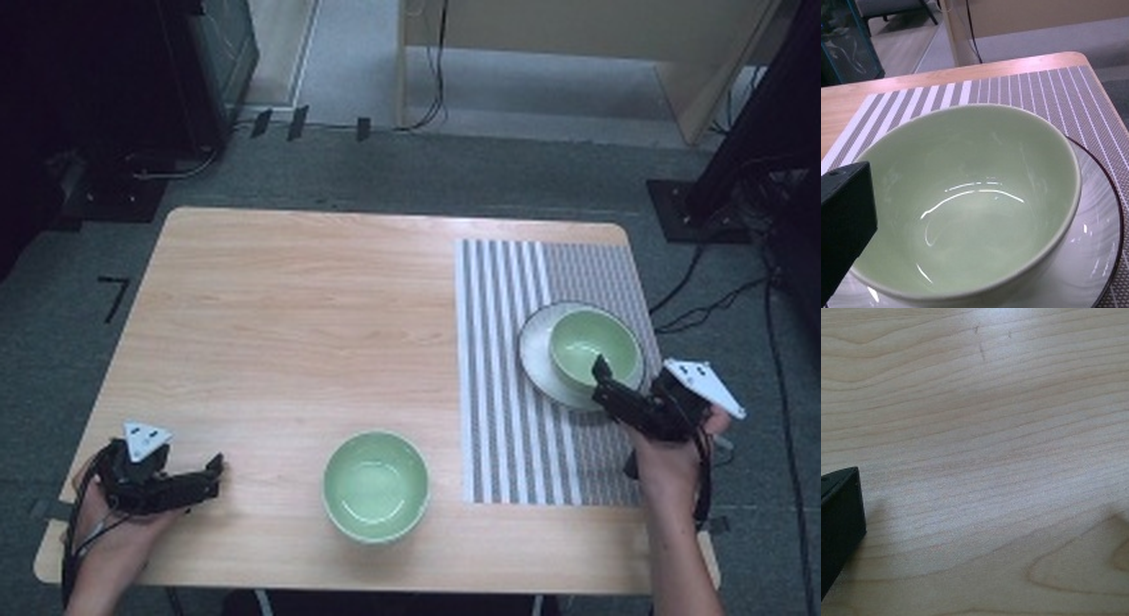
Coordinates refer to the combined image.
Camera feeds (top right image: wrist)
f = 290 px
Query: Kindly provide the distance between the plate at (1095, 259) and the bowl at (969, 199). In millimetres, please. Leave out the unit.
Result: 93
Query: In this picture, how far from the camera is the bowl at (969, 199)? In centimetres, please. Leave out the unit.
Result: 20.9
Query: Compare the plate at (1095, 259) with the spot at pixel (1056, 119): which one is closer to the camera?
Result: plate at (1095, 259)
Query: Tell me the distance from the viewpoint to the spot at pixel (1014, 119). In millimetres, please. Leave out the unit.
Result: 174
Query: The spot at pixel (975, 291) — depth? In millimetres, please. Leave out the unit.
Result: 99
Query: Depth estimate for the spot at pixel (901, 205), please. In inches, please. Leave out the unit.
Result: 7.4
